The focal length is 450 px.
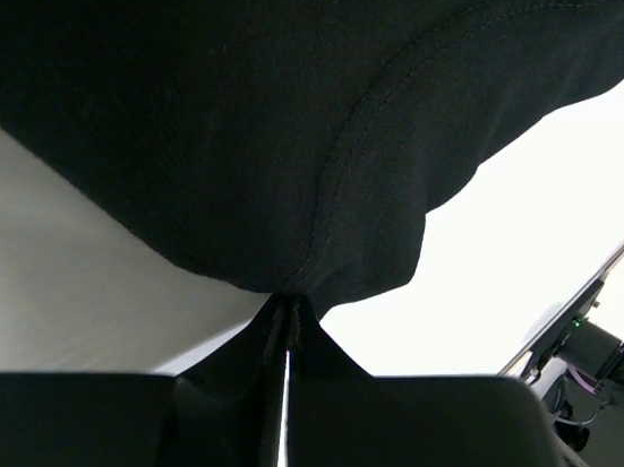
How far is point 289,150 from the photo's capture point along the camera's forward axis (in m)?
0.11

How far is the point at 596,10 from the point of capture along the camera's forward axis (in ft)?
0.54

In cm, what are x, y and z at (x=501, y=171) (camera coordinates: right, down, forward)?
(9.1, -3.0, 21.5)

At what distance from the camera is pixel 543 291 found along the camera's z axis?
0.42 m

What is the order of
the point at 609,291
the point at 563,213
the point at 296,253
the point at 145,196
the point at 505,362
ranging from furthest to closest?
1. the point at 609,291
2. the point at 505,362
3. the point at 563,213
4. the point at 296,253
5. the point at 145,196

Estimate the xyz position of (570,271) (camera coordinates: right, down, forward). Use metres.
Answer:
(0.273, 0.041, 0.469)

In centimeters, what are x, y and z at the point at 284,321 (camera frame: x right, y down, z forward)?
(-0.7, 2.2, 11.2)

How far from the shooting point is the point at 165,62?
0.269 feet

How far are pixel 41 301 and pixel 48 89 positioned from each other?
45 millimetres

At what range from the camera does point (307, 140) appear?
11.7cm

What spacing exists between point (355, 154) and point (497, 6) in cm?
6.4

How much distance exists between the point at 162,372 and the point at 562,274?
1.416 ft

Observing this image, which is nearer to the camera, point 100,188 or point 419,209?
point 100,188

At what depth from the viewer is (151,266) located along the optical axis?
0.11 metres

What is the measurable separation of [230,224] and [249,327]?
0.085ft

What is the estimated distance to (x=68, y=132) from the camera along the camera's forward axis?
78mm

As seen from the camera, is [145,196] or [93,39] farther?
[145,196]

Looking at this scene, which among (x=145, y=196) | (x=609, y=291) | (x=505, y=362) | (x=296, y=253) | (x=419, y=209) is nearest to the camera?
(x=145, y=196)

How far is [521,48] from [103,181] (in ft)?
0.46

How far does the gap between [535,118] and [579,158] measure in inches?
5.12

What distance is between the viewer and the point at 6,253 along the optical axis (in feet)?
0.27

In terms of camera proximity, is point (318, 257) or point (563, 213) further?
point (563, 213)

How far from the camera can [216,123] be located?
96mm
